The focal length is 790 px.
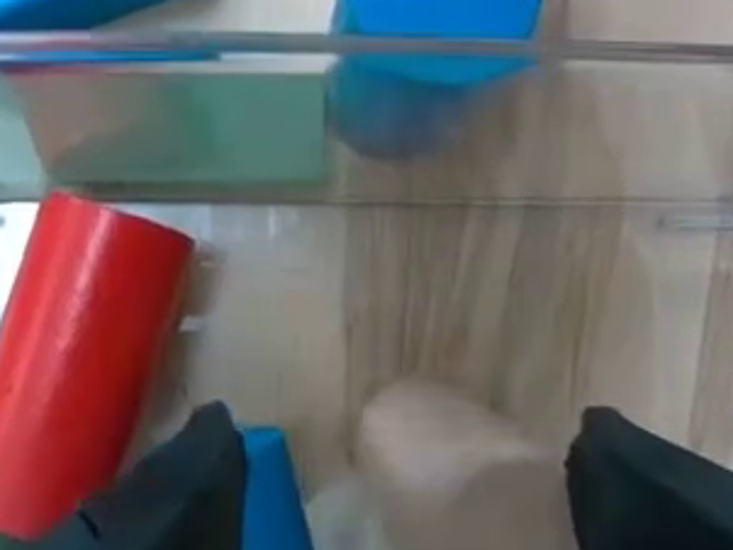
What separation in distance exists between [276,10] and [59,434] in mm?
99

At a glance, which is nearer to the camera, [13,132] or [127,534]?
[127,534]

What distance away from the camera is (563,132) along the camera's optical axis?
182 millimetres

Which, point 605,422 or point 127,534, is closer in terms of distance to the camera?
point 127,534

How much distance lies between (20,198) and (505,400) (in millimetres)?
114

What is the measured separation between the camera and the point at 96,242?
134 mm

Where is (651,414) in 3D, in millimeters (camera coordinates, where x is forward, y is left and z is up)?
(184, -66, -33)

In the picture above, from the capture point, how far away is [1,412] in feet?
0.430

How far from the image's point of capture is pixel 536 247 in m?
0.181

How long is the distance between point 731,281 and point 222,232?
118 millimetres

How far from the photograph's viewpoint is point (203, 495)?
0.079 meters

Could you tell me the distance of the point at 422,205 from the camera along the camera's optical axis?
17.6cm

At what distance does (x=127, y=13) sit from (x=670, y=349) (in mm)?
141

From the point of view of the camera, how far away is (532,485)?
0.372ft

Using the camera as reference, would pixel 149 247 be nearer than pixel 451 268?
Yes

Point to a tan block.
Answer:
(466, 512)

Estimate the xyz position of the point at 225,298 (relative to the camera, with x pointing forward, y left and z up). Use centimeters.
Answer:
(16.8, 3.0, -0.5)

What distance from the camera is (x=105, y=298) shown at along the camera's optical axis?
13.4 centimetres
